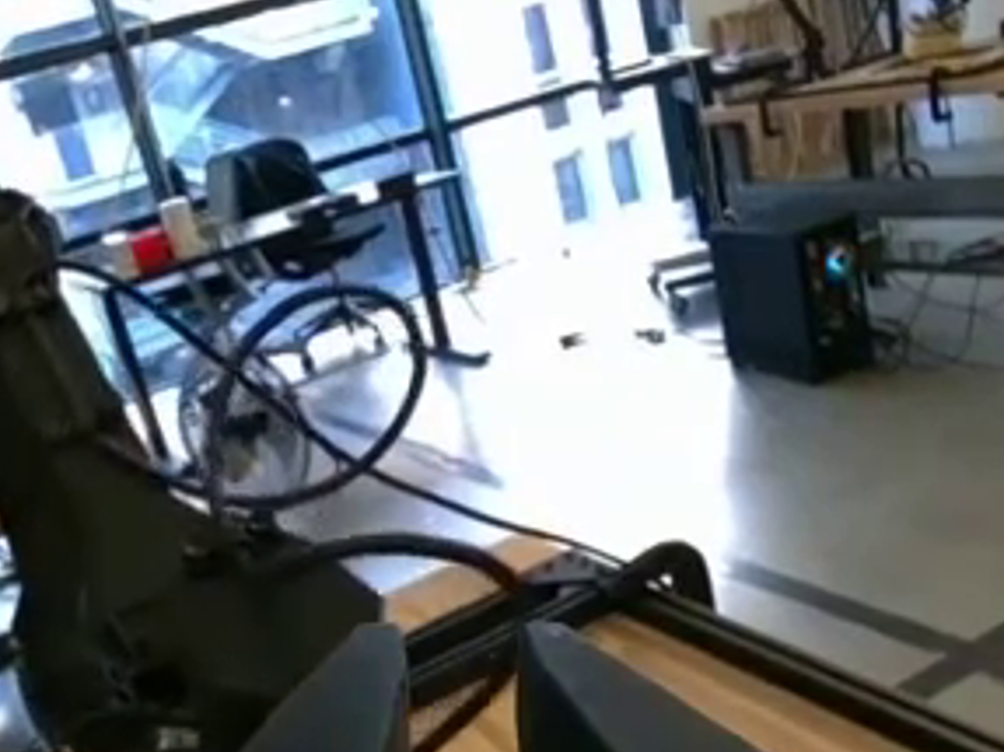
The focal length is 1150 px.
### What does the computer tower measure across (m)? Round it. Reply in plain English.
It measures about 0.4 m.

